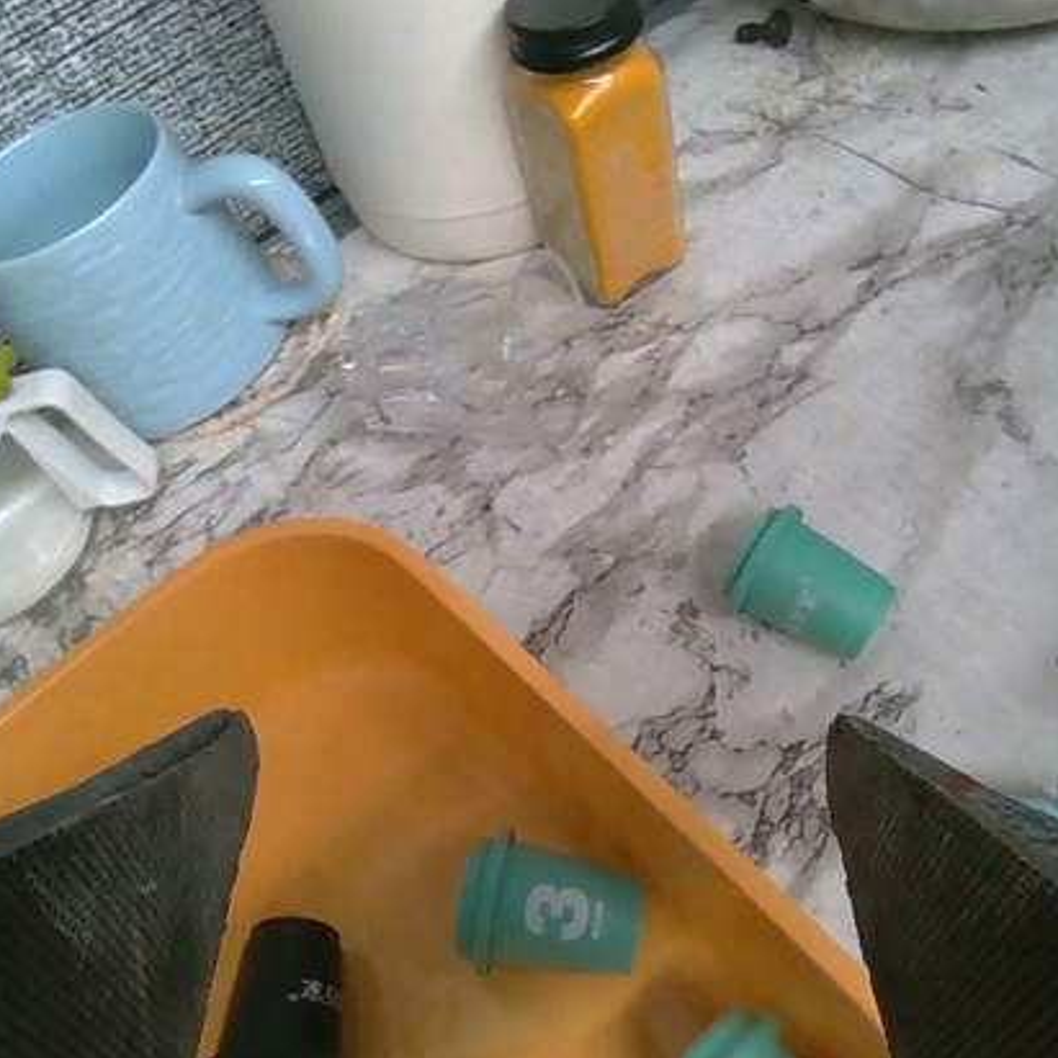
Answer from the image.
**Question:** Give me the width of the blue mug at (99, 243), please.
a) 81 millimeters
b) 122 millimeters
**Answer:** b

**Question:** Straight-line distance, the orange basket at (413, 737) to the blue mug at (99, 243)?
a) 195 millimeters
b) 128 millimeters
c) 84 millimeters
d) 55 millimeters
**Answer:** a

